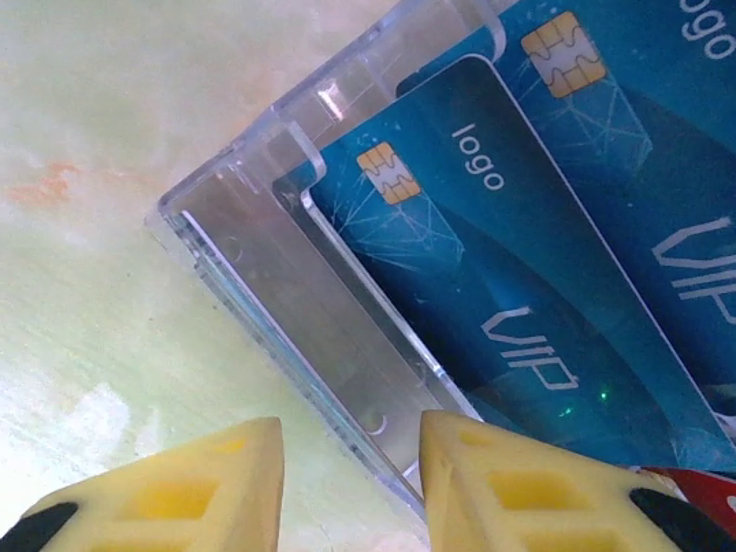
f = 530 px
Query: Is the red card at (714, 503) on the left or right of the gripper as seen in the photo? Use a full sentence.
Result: With the gripper as reference, the red card at (714, 503) sits to the right.
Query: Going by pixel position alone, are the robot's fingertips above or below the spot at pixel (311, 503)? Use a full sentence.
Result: The robot's fingertips appear above the spot at pixel (311, 503) in the 2D image.
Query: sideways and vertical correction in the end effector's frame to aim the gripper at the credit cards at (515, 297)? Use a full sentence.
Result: The alignment correction needed for the credit cards at (515, 297) in gripper coordinates is 3.0cm to the right and 2.1cm up.
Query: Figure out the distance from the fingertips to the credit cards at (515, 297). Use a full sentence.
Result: Measured from the fingertips, the credit cards at (515, 297) are 3.8cm away.
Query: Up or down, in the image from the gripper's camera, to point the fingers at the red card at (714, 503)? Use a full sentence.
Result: To line up on the red card at (714, 503), the camera view shows the gripper should go down.
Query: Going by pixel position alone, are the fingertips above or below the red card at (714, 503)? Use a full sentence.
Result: In the picture, the fingertips are above the red card at (714, 503).
